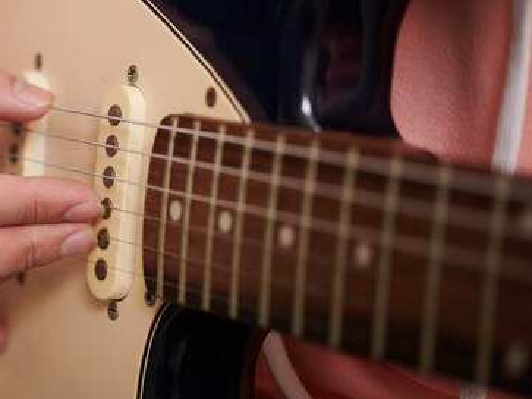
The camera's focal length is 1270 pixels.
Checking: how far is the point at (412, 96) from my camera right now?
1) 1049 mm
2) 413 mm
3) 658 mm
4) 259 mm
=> 2
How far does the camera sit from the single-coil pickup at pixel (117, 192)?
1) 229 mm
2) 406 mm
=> 2
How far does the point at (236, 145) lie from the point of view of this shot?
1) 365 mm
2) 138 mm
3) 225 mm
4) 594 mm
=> 1
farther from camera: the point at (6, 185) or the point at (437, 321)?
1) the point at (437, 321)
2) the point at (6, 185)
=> 2
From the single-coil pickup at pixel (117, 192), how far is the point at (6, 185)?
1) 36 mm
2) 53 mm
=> 1
